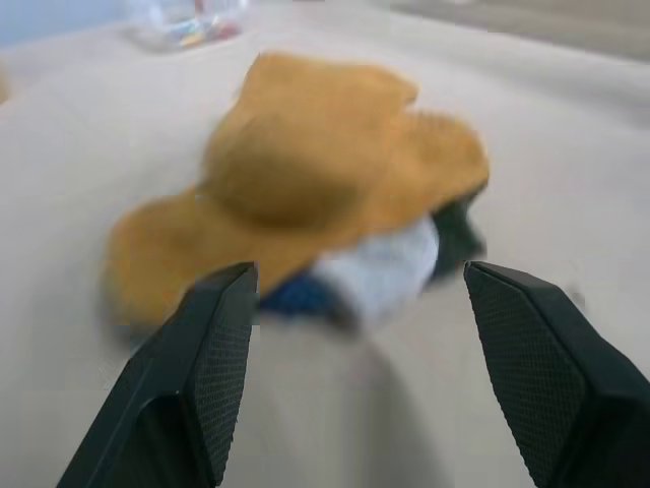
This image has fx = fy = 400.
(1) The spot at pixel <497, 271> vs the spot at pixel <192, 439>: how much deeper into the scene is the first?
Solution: Just about 3.0 centimetres.
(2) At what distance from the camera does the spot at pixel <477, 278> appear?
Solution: Around 10.0 centimetres.
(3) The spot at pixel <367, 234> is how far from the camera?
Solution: I'd estimate 15.1 centimetres.
